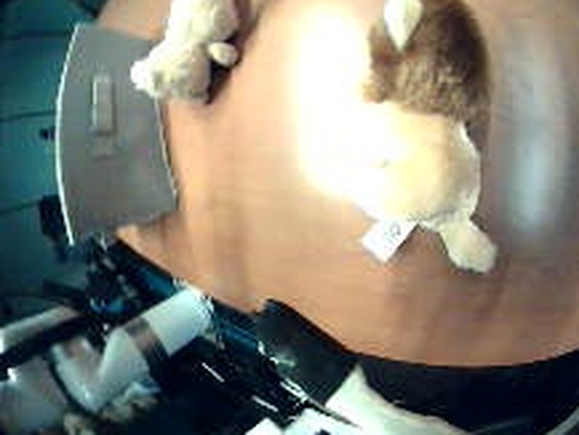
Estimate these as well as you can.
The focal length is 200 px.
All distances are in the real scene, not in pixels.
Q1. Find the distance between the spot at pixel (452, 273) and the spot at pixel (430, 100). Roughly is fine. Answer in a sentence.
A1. A string stretched from the spot at pixel (452, 273) to the spot at pixel (430, 100) would measure 5 inches.

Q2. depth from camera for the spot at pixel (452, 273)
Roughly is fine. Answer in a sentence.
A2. In camera coordinates, the spot at pixel (452, 273) has a depth of 5 inches.

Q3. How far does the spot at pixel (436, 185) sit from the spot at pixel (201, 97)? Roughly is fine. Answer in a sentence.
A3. Measured point to point, the spot at pixel (201, 97) and the spot at pixel (436, 185) are 10 inches apart.

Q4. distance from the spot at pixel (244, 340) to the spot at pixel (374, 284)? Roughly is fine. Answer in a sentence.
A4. The direct distance between the spot at pixel (244, 340) and the spot at pixel (374, 284) works out to 13 inches.

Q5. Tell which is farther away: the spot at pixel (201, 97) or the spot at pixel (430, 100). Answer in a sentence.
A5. Looking at the spot at pixel (201, 97) and the spot at pixel (430, 100), the one further back is the spot at pixel (201, 97).

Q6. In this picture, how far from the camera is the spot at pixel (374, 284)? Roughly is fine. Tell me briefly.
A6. The spot at pixel (374, 284) sits 7 inches from the camera.

